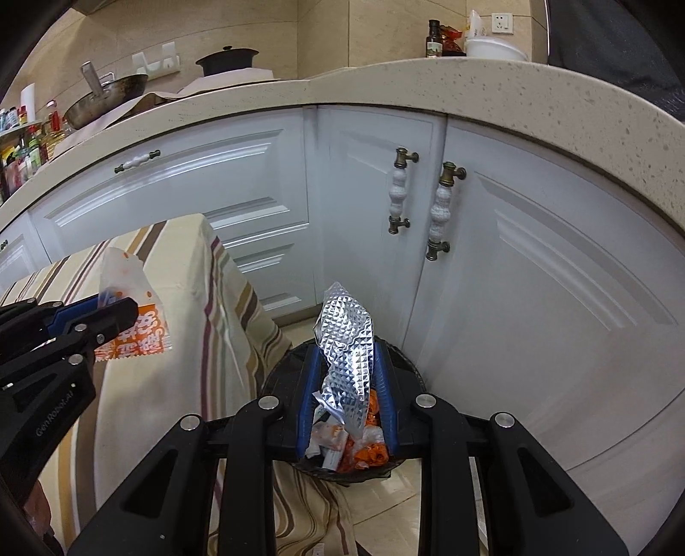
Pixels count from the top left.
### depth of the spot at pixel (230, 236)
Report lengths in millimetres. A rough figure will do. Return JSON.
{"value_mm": 618}

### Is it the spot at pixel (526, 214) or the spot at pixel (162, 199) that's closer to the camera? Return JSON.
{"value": "spot at pixel (526, 214)"}

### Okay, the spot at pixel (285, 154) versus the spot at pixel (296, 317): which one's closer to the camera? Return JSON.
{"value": "spot at pixel (285, 154)"}

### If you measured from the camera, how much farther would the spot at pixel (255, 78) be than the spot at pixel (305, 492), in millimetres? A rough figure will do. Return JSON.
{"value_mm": 119}

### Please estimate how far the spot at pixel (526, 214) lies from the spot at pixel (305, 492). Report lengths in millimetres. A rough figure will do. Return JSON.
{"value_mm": 535}

